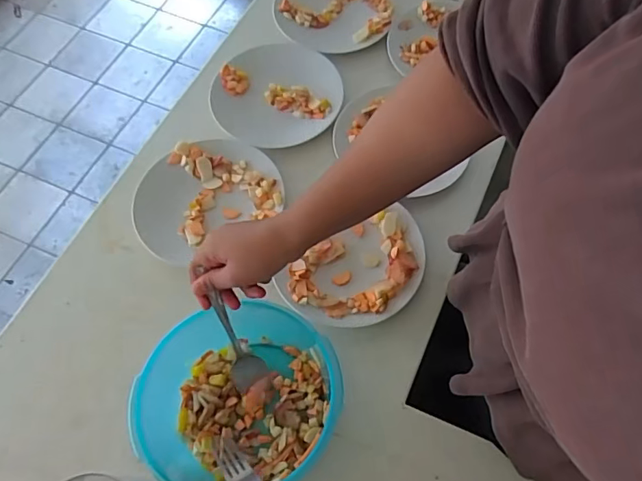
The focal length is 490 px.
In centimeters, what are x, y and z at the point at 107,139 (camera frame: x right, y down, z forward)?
(-69.7, -33.2, 174.1)

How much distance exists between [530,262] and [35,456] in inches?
23.86

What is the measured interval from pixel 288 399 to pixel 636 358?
17.20 inches

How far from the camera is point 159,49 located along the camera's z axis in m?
1.909

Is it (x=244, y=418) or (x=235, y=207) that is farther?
(x=235, y=207)

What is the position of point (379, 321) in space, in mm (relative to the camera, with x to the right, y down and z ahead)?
(77, 102, 609)

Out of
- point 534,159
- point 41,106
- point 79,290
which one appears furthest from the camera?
point 41,106

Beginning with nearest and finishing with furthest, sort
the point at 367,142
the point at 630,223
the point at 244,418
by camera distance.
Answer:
the point at 630,223, the point at 367,142, the point at 244,418

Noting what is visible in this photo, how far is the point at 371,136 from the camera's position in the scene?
16.30 inches

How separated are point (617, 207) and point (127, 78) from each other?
1911mm

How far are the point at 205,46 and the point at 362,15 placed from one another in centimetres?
120.5

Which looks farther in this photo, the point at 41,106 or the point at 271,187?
the point at 41,106

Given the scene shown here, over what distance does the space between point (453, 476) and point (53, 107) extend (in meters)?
1.774

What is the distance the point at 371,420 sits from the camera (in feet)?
1.881

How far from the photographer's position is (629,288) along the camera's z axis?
204 millimetres

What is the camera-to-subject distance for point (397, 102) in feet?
1.306

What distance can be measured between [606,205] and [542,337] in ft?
0.287

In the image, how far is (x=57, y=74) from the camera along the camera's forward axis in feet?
6.046

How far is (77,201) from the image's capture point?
161.5cm

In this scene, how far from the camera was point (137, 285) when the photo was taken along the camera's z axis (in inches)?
26.54

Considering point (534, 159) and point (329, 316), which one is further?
point (329, 316)

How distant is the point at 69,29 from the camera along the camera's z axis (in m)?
1.945

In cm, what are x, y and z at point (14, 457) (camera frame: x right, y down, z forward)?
(-35.3, 25.5, 60.3)
